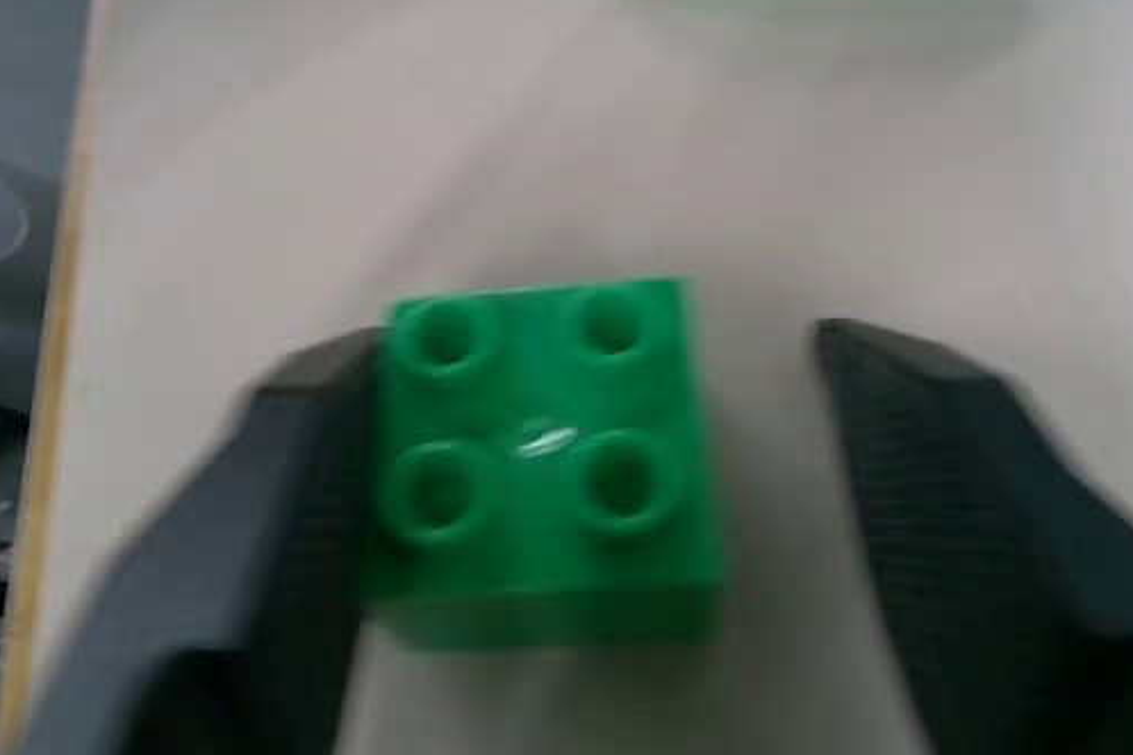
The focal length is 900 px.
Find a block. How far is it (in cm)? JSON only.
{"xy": [544, 499], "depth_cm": 8.3}
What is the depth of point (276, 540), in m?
0.065
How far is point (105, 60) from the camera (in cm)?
14.8
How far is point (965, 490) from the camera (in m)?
0.071
